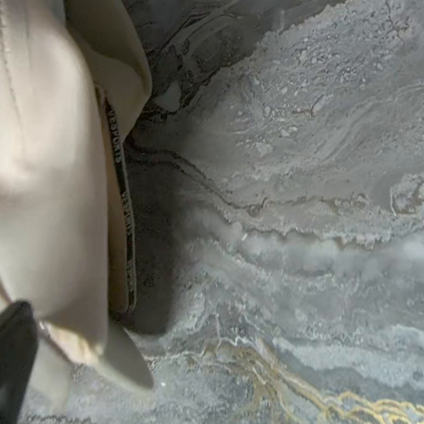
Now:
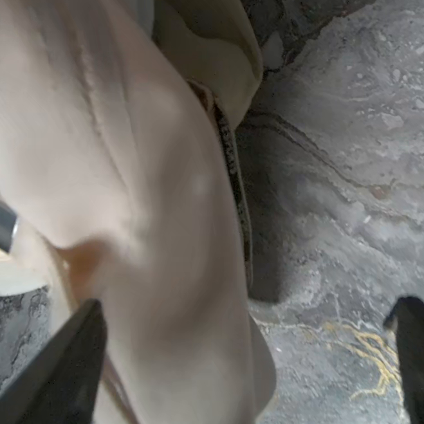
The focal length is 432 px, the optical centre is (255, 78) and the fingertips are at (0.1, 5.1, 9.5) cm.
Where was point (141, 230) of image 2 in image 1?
[30, 163]
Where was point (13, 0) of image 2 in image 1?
out of view
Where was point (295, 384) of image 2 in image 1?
[177, 419]
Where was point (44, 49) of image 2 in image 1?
out of view
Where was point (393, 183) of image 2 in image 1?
[265, 201]
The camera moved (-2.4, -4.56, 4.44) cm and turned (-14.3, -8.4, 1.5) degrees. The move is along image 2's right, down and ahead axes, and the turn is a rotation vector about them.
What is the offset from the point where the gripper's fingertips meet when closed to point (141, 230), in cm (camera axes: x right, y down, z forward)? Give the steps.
In image 1: (30, 163)
Lens distortion: small
Without the rotation = (30, 163) rotated by (14.3, 8.4, -1.5) degrees = (109, 57)
Disparity in y = 57 - 230 = -173 px
Pixels from centre = 57 - 78 = -21 px
Depth = (focal length * move down - pixels from centre * move ahead) / disparity = (432 * (-4.56) - (-21) * 4.44) / (-173) = (-1969.92 - (-93.24)) / (-173) = -1876.68 / (-173) = 10.8 cm
Right of the camera: about -2.9 cm
Down from the camera: about 3.6 cm
From the fingertips = (right, down, depth) - fingertips = (-2.9, 3.6, 10.8) - (0.1, 5.1, 9.5) = (-3.0, -1.5, 1.3) cm
Between the fingers? no
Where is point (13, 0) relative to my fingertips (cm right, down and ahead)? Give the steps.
In image 1: out of view, so can't triangulate
Depth by eye: about 9.8 cm
Right of the camera: about -5.5 cm
Down from the camera: about -1.6 cm
From the fingertips = (right, down, depth) - fingertips = (-5.5, -1.6, 9.8) - (0.1, 5.1, 9.5) = (-5.6, -6.7, 0.3) cm
Between the fingers? no
